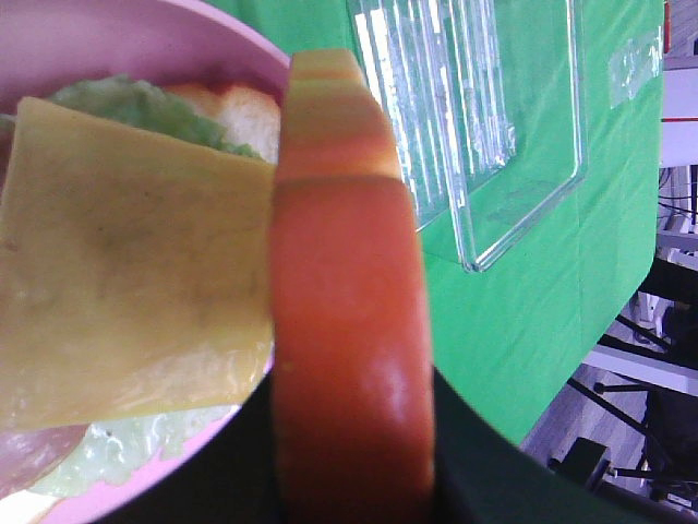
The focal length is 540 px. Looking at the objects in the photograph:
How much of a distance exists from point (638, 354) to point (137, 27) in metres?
2.18

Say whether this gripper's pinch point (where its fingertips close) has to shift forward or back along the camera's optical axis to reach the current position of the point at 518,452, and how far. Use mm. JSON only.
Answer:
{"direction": "back", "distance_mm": 45}

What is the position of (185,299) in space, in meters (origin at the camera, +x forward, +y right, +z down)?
(0.160, -0.048, 0.018)

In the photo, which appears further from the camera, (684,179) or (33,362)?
(684,179)

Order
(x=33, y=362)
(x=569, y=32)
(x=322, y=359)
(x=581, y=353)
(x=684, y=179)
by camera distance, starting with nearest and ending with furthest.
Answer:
(x=322, y=359), (x=33, y=362), (x=569, y=32), (x=581, y=353), (x=684, y=179)

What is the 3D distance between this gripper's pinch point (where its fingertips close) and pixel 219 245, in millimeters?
65

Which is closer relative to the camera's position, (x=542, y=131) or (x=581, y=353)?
(x=542, y=131)

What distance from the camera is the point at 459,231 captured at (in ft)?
0.81

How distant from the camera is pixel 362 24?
0.24 meters

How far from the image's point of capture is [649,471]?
2.15 metres

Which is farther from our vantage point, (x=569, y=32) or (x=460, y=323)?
(x=460, y=323)

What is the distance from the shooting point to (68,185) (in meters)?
0.14

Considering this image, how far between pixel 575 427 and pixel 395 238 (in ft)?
9.58

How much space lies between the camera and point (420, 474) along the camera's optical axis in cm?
6.5

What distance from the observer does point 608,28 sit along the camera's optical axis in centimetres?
44.2

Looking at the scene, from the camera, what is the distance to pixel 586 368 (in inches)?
103.24

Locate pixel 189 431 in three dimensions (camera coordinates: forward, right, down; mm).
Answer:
(177, -52, 63)

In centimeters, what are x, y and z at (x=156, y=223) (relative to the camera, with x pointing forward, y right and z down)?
(15.1, -5.3, -0.4)

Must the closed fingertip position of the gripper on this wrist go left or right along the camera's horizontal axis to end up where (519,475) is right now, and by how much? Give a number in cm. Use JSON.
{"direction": "right", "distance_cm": 2.2}

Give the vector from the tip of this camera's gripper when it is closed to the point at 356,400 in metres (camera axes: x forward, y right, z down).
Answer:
(-0.058, 0.001, -0.013)

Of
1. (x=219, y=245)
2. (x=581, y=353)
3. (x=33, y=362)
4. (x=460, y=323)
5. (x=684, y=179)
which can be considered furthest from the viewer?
(x=684, y=179)

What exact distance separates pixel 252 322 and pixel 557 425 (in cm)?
260.3

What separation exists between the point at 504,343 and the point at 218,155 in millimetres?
293

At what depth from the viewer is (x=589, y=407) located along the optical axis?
107.26 inches

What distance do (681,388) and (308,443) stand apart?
203.9 cm

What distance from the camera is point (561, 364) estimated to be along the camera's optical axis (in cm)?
47.5

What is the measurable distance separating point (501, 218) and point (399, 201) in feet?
0.79
